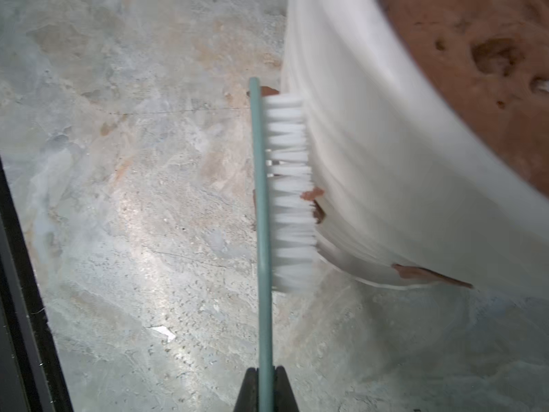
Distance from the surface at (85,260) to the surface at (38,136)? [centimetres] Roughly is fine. 12 centimeters
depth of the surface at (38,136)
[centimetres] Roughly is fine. 20 centimeters
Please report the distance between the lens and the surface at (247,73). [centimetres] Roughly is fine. 22 centimeters
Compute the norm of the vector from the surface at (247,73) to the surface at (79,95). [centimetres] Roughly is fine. 16 centimeters
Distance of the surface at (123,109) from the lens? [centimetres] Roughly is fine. 21 centimeters
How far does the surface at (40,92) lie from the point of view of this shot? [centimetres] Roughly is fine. 20 centimeters
